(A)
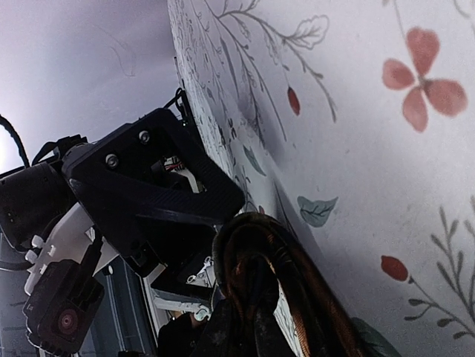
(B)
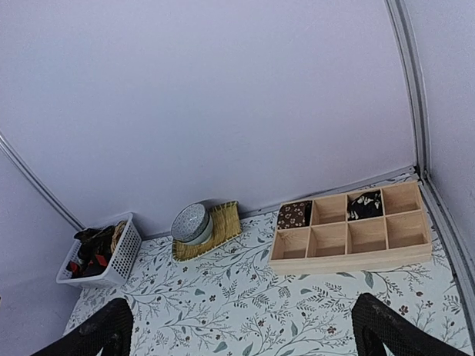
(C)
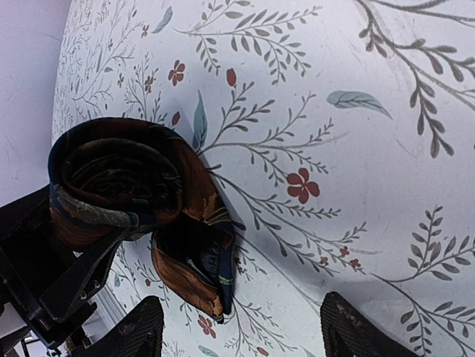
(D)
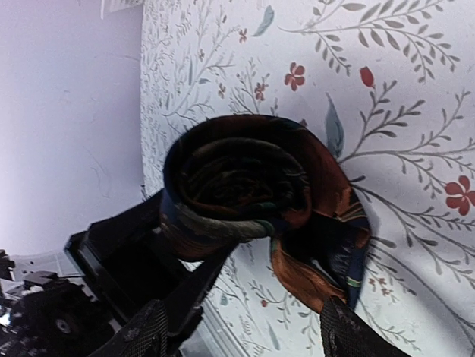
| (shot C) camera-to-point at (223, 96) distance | 4.8 in |
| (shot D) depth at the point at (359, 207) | 4.3 in |
